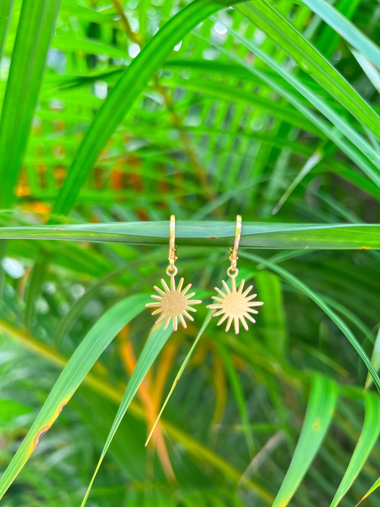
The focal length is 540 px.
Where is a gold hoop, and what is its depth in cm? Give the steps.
Pixel: (172, 244)
Edges: (172, 215), (172, 270)
Size in pixels = 270 - 215 = 55 px
Actual size ≈ 1.5 cm
Depth = focal length · actual size / size in pixels = 540 · 1.5 / 55 = 14.7 cm
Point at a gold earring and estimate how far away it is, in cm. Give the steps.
Pixel: (235, 297)
Edges: (235, 333), (238, 215)
Size in pixels = √((238 - 235)² + (333 - 215)²) = 118 px
Actual size ≈ 3.7 cm
Depth = focal length · actual size / size in pixels = 540 · 3.7 / 118 = 16.9 cm
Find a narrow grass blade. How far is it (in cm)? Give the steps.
Pixel: (181, 369)
Edges: (146, 445), (212, 310)
Size in pixels = √((212 - 146)² + (445 - 310)²) = 150 px
Actual size ≈ 4.0 cm
Depth = focal length · actual size / size in pixels = 540 · 4.0 / 150 = 14.4 cm
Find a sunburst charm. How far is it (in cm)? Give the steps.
Pixel: (173, 303)
Edges: (175, 330), (176, 270)
Size in pixels = √((176 - 175)² + (330 - 270)²) = 60 px
Actual size ≈ 1.9 cm
Depth = focal length · actual size / size in pixels = 540 · 1.9 / 60 = 17.1 cm
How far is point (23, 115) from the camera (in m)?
0.172
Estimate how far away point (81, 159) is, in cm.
18.8
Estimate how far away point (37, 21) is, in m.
0.151
